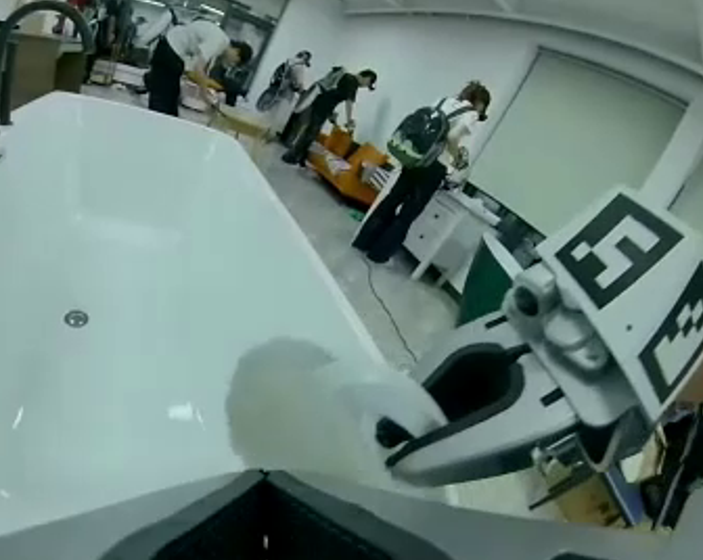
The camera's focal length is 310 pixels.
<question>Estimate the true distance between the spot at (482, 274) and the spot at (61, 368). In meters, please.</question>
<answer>Around 2.320 m</answer>
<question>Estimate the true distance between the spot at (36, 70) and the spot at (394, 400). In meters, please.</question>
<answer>Around 1.908 m</answer>
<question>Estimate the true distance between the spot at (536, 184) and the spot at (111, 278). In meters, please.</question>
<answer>Around 3.314 m</answer>
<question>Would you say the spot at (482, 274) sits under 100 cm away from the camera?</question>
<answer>No</answer>
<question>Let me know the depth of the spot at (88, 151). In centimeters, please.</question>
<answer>Around 86.9 cm</answer>
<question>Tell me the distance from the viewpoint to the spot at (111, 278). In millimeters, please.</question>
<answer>Around 796 mm</answer>
